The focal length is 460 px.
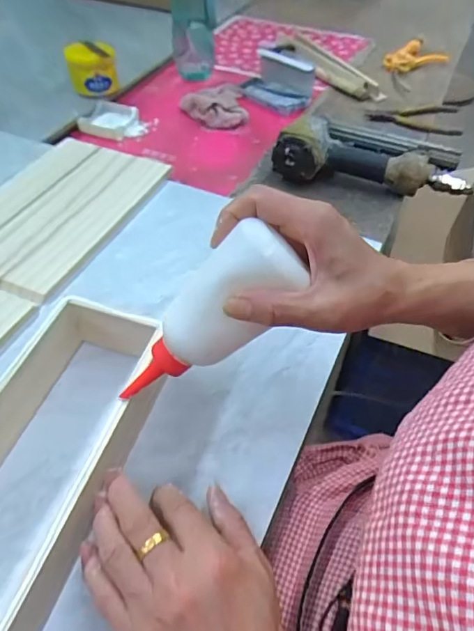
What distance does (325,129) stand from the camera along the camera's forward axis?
63.5 centimetres

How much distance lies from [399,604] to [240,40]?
111.4 centimetres

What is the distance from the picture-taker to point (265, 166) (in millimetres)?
649

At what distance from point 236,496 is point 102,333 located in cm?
18.4

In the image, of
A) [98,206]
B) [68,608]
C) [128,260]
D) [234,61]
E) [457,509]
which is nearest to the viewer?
[457,509]

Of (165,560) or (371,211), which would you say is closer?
(165,560)

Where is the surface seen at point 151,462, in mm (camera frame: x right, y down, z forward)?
(-69, 118, 368)

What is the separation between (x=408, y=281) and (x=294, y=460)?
6.59 inches

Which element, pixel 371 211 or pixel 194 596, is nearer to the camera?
pixel 194 596

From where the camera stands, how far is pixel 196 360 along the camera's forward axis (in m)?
0.307

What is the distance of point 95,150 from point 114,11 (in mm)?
620

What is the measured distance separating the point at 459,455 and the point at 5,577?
303 millimetres

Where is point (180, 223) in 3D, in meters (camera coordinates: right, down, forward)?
(-0.068, -0.111, 0.547)

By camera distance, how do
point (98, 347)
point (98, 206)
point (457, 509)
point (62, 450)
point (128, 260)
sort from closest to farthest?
point (457, 509)
point (62, 450)
point (98, 347)
point (128, 260)
point (98, 206)

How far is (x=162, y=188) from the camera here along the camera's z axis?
1.946 ft

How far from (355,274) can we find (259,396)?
0.162 meters

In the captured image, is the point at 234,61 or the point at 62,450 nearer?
the point at 62,450

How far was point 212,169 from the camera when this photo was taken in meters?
0.664

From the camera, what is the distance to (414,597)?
144mm

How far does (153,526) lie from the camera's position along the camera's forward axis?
27.3cm

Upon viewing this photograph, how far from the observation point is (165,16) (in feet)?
3.327

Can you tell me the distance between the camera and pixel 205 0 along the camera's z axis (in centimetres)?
88.9

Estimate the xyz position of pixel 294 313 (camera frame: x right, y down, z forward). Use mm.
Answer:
(34, -1, 272)
